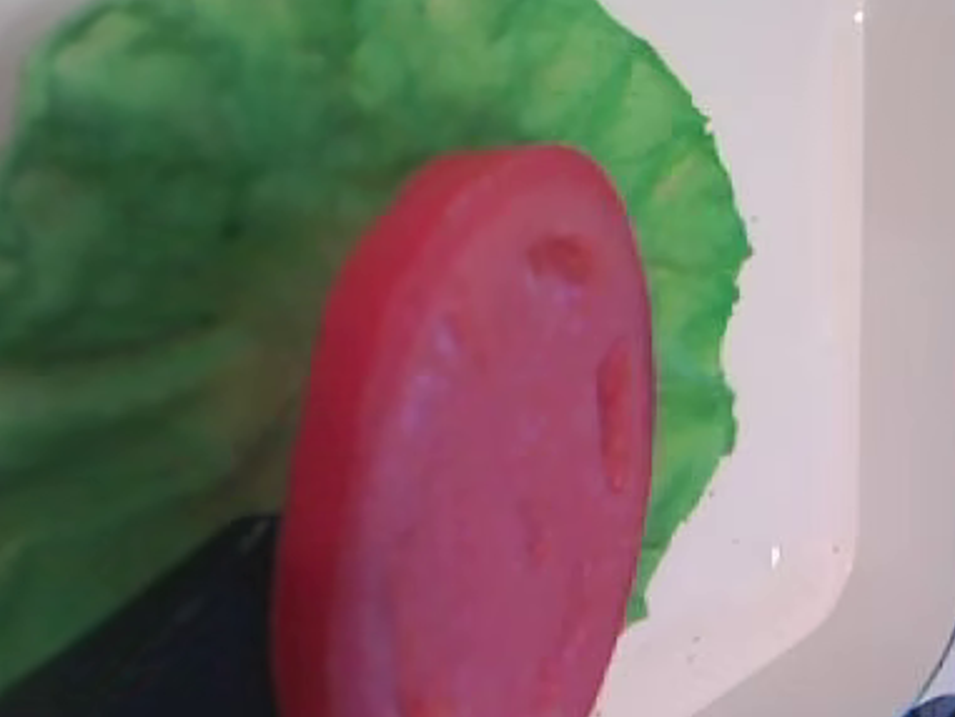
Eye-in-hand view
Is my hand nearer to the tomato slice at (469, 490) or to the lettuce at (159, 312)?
tomato slice
